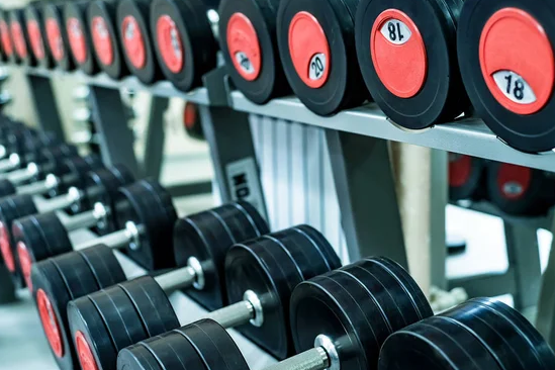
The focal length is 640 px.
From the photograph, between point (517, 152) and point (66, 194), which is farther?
point (66, 194)

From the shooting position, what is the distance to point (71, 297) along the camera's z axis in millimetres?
1092

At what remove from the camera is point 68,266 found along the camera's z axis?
1122mm

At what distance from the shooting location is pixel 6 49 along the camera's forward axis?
2432 mm

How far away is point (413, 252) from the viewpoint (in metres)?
1.46

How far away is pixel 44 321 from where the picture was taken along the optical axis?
121 centimetres

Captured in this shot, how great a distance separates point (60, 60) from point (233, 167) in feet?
2.71

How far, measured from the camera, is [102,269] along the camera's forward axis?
1.13 meters

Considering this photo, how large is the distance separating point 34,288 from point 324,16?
29.0 inches

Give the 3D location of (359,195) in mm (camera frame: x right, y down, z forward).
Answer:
(133, 17, 1039)

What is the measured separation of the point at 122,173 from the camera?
169cm

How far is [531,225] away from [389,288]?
1050 millimetres

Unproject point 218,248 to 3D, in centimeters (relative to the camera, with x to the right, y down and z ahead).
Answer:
(-11, 11, 117)

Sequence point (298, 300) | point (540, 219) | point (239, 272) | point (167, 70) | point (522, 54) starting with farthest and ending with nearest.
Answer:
point (540, 219)
point (167, 70)
point (239, 272)
point (298, 300)
point (522, 54)

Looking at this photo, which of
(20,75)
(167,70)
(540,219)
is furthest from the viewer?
(20,75)

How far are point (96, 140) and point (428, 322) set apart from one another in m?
2.70

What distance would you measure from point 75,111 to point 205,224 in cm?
315

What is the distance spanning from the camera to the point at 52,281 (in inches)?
43.2

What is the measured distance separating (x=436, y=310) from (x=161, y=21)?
97 centimetres

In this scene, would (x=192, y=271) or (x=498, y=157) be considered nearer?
(x=498, y=157)

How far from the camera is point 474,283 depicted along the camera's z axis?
1921mm

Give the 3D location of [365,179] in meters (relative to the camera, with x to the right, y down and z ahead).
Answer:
(0.14, -0.01, 1.05)
